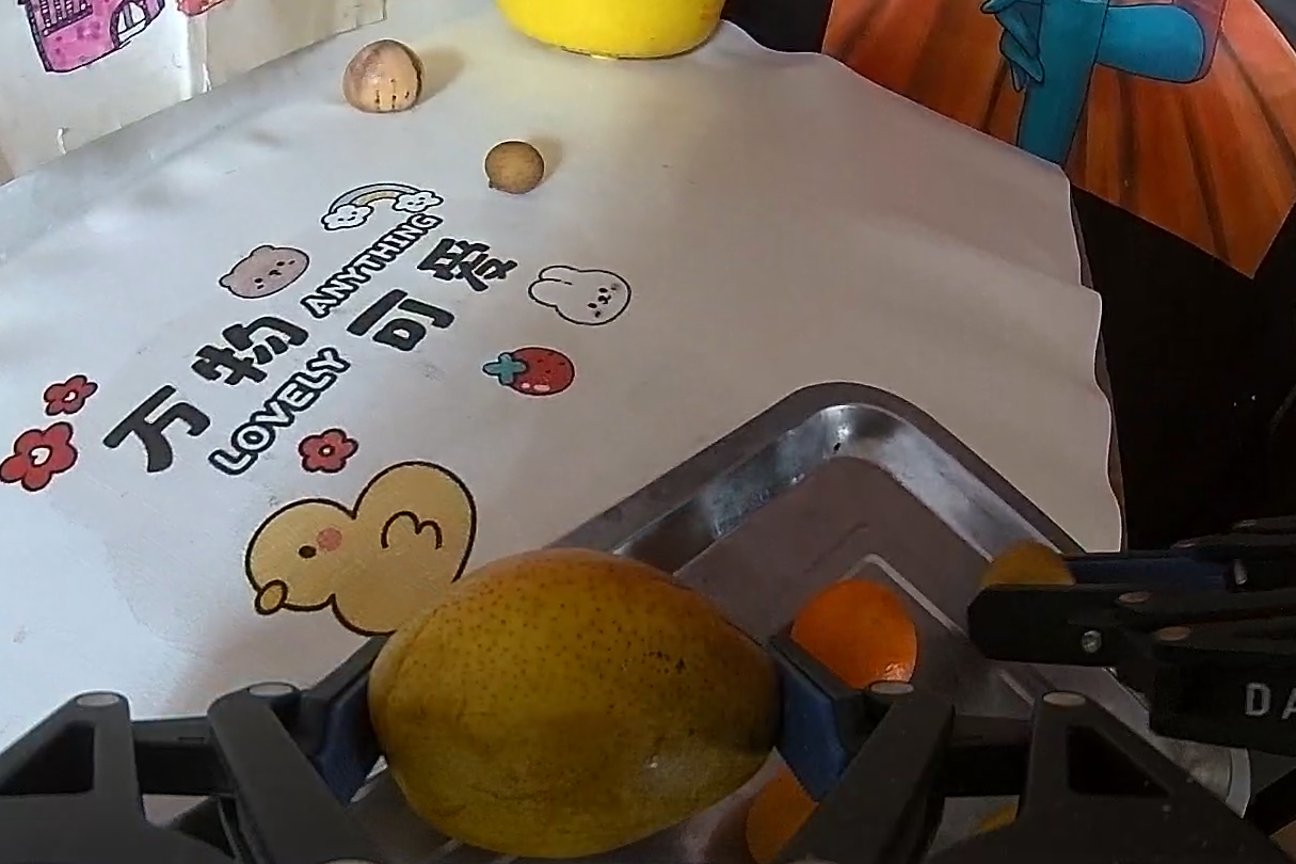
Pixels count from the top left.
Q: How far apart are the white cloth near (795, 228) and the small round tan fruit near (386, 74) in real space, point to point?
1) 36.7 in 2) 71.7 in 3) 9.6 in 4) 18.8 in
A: 3) 9.6 in
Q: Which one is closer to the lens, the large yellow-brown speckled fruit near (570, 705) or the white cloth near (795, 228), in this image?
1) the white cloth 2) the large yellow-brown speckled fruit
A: 2) the large yellow-brown speckled fruit
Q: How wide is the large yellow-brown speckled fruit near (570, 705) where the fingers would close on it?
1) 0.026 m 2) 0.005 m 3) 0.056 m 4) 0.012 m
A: 3) 0.056 m
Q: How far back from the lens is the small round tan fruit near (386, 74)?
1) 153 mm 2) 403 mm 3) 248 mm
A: 2) 403 mm
